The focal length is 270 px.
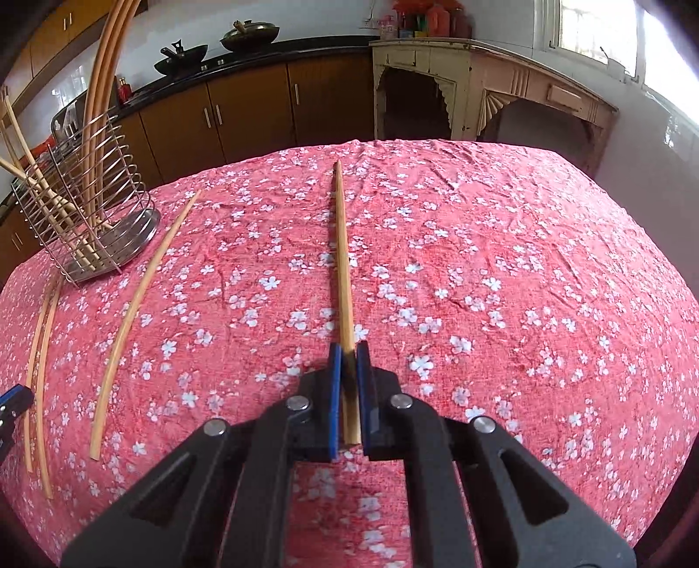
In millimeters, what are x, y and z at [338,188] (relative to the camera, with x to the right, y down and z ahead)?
(-8, -85, 224)

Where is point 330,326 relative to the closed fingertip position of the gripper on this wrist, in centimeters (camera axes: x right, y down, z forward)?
(-1.1, -1.5, 1.0)

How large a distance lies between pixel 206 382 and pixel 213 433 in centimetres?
6.7

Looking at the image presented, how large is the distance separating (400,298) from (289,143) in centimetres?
128.3

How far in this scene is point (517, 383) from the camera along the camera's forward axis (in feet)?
0.365

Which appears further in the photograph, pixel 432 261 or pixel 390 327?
pixel 432 261

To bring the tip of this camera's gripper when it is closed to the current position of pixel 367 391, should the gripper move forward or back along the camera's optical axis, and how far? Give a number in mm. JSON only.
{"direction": "back", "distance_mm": 45}

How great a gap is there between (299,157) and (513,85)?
59.8 cm

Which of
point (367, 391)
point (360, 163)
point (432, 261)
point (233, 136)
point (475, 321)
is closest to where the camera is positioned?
point (367, 391)

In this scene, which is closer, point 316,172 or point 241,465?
point 241,465

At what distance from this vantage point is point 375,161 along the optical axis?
268 mm

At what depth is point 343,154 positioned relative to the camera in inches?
11.04

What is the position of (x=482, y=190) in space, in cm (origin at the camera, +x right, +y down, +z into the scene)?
(13.4, -9.5, 23.3)

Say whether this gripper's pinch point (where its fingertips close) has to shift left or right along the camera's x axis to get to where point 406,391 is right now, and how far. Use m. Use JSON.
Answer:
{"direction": "right", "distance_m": 0.025}

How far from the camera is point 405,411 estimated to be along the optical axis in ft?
0.237

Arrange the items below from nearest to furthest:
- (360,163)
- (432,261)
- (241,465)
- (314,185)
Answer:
(241,465), (432,261), (314,185), (360,163)

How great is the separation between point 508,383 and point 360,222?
0.147 m

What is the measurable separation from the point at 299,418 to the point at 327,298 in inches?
3.34

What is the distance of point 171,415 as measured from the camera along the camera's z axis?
10.4 cm

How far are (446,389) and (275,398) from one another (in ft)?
0.262

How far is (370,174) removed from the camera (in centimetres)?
24.5

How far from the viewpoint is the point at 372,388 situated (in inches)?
3.35

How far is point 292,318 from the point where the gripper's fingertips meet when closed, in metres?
0.039

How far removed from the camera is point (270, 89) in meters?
0.931

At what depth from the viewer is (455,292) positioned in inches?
5.92

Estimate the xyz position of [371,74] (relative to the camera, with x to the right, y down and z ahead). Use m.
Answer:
(0.107, -0.993, 0.973)

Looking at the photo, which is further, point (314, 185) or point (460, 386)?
point (314, 185)
